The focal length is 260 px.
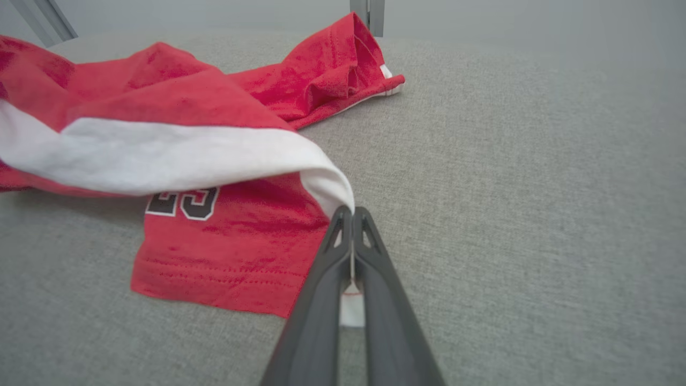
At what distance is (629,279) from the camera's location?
11.4 cm

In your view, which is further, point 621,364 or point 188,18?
point 188,18

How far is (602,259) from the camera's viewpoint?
4.73 inches

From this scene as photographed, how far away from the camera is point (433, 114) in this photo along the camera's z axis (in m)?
0.193

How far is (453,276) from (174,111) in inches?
5.93

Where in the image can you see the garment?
(326, 182)

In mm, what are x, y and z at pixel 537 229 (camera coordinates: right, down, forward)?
(98, 19, 131)

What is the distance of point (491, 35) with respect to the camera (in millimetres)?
528

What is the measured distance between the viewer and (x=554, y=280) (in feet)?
0.379

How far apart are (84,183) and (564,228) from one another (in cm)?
23.6

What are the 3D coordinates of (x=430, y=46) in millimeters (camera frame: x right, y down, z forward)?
(94, -155, 281)

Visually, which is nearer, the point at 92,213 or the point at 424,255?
the point at 424,255

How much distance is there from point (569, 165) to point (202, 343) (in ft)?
0.716

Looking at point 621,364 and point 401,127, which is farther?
point 401,127

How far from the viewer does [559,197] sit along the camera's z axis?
0.143 metres

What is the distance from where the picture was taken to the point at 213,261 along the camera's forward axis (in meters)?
0.121

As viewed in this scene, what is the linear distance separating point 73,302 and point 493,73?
1.092 ft

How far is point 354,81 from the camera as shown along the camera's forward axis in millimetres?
189
